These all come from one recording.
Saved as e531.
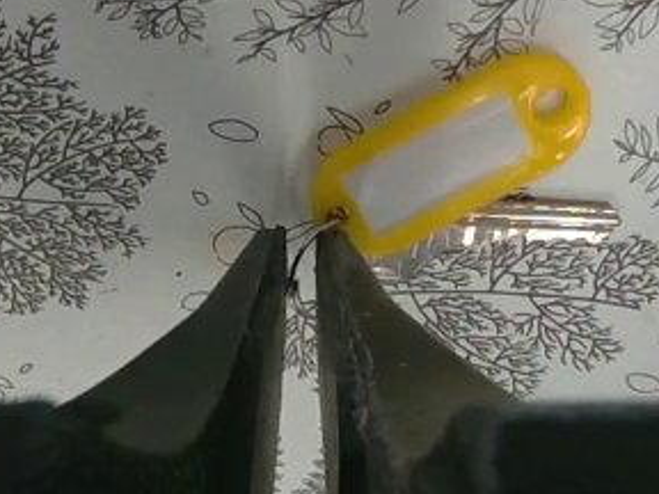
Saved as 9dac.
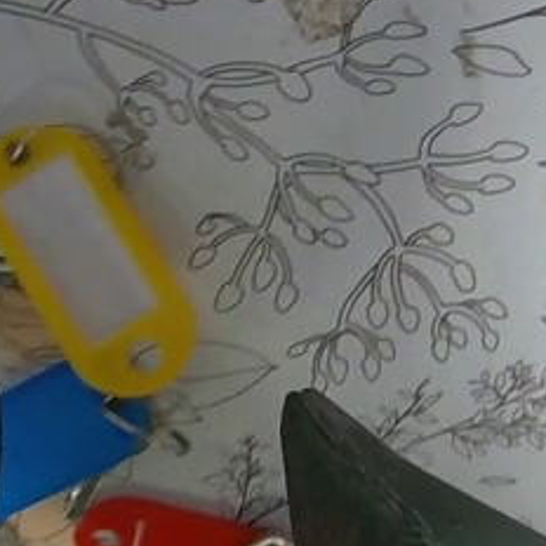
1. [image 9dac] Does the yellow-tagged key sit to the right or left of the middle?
Left
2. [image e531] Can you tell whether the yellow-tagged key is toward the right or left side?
Right
